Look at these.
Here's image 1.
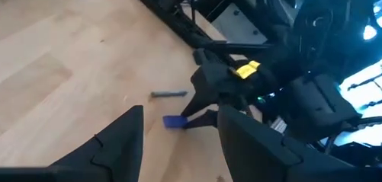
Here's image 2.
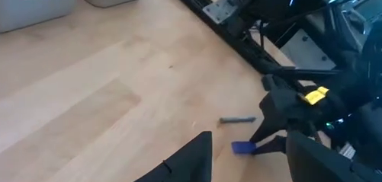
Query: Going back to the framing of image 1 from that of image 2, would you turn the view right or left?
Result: right
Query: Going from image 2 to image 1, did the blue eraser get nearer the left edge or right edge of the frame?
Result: left edge
